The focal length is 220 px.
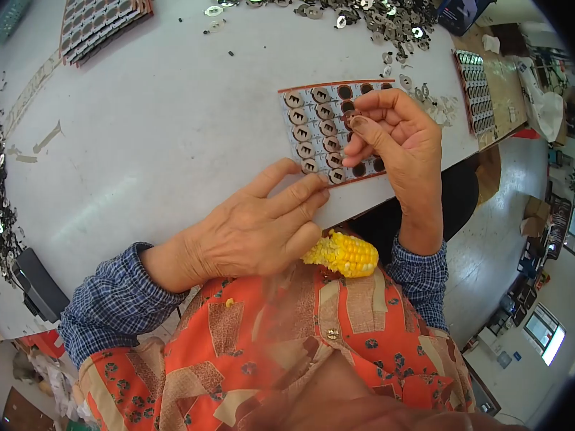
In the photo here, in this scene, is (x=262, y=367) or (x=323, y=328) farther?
(x=323, y=328)

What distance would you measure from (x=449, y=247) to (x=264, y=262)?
5.715ft

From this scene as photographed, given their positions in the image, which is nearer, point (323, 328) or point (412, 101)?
point (412, 101)

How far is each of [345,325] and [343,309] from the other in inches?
0.90

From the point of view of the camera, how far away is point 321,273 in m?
0.272

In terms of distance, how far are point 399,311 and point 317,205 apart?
0.504 ft

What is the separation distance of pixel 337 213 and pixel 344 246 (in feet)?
0.179

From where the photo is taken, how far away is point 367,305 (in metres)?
0.217

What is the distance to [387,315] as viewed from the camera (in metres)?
0.206

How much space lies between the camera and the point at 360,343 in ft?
0.593

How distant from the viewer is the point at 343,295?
0.765ft

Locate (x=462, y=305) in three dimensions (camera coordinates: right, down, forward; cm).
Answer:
(204.9, 101.9, 180.1)

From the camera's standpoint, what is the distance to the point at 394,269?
0.302 metres

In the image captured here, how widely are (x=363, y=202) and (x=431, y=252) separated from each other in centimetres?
10.9

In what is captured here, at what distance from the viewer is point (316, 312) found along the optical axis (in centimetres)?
21.5

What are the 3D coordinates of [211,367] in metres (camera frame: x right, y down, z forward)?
(-0.063, 0.133, 0.151)

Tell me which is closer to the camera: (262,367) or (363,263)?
(262,367)

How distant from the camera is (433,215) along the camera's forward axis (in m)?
0.188

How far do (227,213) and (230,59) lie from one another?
0.157m

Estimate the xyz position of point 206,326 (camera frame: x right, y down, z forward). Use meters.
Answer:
(-0.079, 0.111, 0.190)

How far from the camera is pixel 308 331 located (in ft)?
0.637
